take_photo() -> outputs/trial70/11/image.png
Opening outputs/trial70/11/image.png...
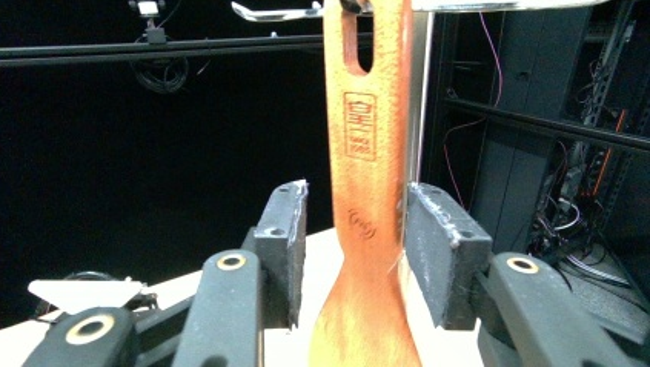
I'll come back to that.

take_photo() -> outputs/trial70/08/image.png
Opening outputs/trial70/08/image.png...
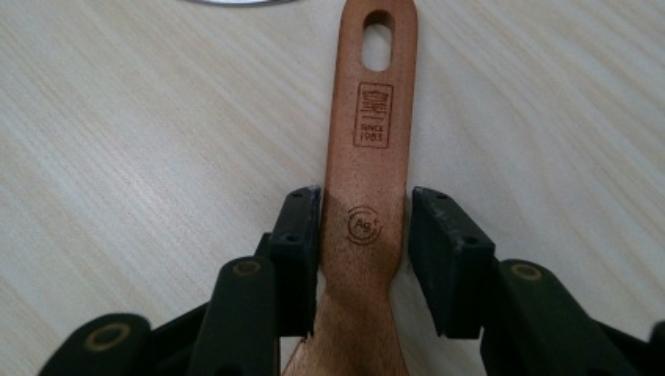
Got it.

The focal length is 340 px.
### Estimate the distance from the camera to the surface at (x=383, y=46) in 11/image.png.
8.7 centimeters.

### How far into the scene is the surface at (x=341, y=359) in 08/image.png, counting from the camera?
8.8 centimeters.

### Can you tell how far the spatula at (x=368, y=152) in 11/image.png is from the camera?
9.6 centimeters.

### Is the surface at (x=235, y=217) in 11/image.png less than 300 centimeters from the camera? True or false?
True.

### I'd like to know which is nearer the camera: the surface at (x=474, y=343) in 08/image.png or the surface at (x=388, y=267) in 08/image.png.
The surface at (x=388, y=267) in 08/image.png.

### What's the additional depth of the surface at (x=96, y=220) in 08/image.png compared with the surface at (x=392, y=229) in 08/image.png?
2.4 centimeters.

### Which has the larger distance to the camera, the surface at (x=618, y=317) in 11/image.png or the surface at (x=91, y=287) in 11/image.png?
The surface at (x=618, y=317) in 11/image.png.

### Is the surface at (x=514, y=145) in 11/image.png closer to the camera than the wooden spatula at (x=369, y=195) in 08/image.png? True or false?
False.

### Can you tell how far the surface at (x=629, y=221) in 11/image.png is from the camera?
137.6 centimeters.

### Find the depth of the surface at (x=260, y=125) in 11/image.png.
110.2 centimeters.

